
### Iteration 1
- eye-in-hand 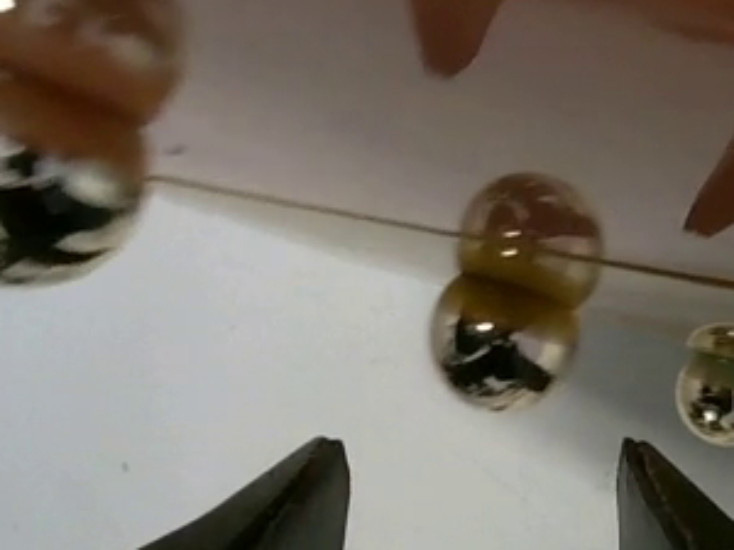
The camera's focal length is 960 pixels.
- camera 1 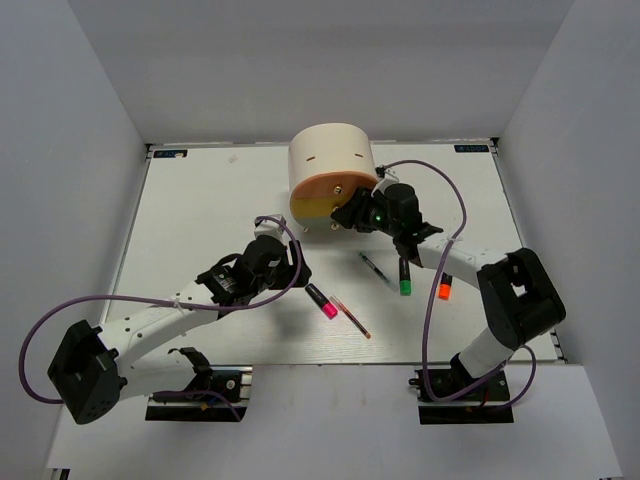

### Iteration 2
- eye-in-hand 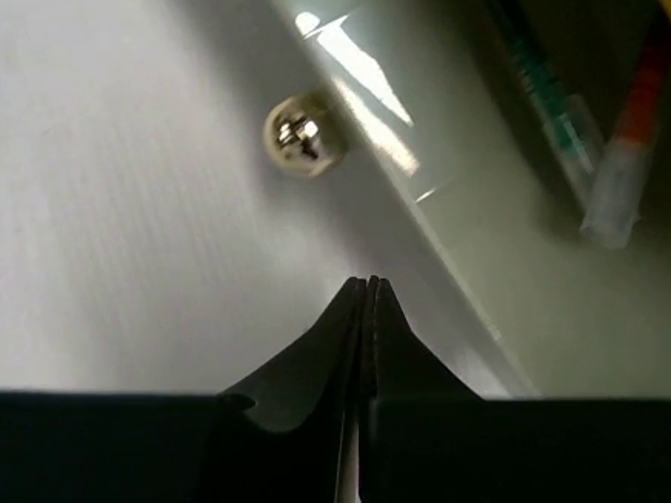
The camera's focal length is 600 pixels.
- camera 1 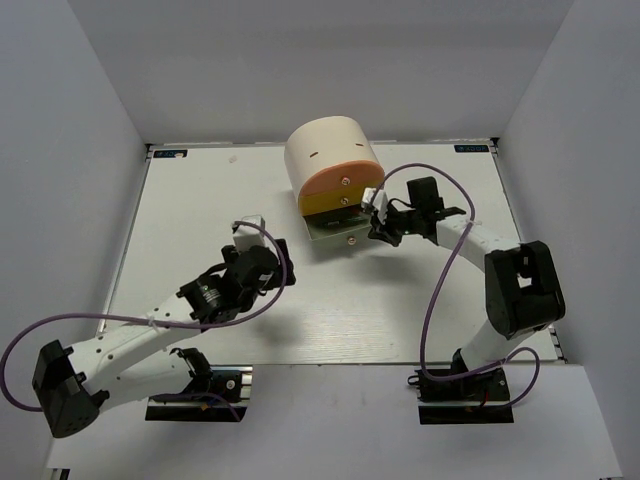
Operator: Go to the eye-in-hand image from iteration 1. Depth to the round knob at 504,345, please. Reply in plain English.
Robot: The distance between the lens and the round knob at 504,345 is 5.4 inches.
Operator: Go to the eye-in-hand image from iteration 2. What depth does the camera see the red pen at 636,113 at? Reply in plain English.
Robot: Along the camera's viewing axis, the red pen at 636,113 is 6.5 inches out.
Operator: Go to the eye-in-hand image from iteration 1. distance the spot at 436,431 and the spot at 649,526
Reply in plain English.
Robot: The distance of the spot at 436,431 from the spot at 649,526 is about 8.9 inches.
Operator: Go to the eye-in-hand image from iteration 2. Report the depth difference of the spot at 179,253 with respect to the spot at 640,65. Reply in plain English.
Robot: The spot at 179,253 is farther from the camera than the spot at 640,65 by 2.0 inches.
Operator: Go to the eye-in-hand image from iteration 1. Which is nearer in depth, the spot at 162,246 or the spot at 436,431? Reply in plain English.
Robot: Between the spot at 162,246 and the spot at 436,431, the lens is nearest to the spot at 436,431.
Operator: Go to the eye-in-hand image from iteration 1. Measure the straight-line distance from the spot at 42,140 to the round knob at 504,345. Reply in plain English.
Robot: Measured in 3D, the distance from the spot at 42,140 to the round knob at 504,345 is 2.7 inches.
